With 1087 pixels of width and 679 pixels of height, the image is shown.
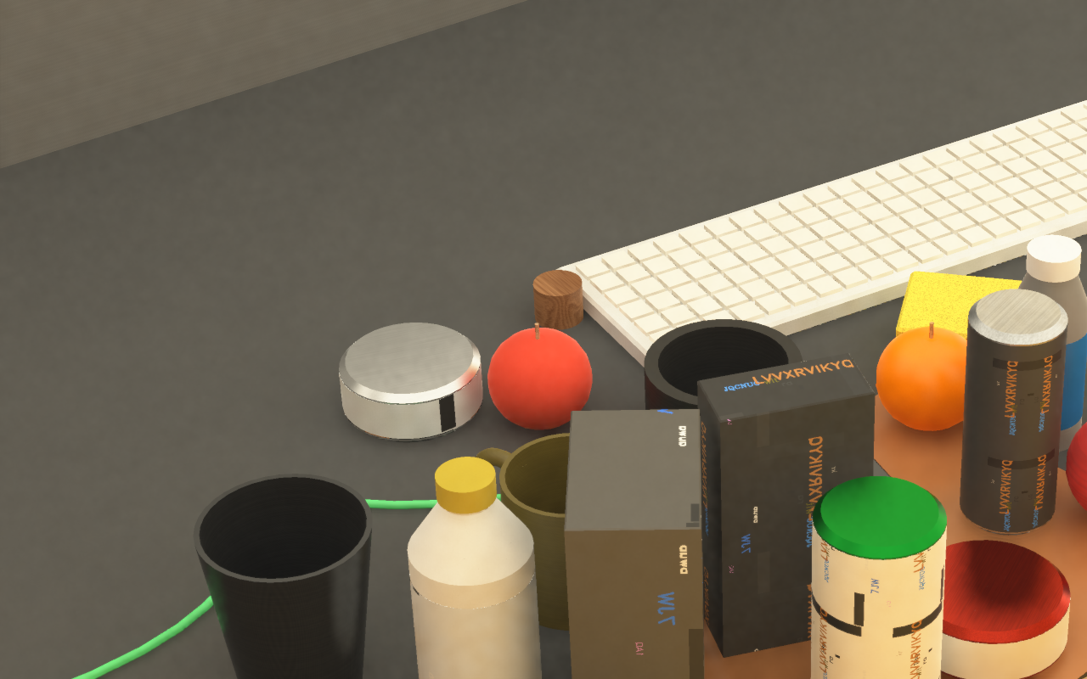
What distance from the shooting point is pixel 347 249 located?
1.83 m

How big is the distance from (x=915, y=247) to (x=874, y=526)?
0.45 m

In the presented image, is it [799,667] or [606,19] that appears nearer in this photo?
[799,667]

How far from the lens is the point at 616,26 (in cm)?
208.6

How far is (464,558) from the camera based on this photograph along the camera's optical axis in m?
1.37

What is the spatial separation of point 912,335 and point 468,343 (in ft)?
0.87

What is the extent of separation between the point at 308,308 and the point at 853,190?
0.37 meters

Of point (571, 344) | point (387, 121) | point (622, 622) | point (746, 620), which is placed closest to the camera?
point (622, 622)

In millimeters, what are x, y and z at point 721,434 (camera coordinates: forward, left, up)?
(1388, -89, -48)

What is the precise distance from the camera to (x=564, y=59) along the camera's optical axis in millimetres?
2045

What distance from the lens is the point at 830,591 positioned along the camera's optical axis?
1369 mm

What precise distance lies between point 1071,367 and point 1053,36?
1.727ft

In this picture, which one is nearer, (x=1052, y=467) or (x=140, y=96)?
(x=1052, y=467)

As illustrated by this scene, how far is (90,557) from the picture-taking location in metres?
1.57

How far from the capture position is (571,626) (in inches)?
53.12

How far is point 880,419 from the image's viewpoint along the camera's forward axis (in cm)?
164.3

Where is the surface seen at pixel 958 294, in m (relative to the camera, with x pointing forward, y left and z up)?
(1.683, -0.252, 0.028)

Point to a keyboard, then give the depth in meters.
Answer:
(851, 237), 1.785 meters
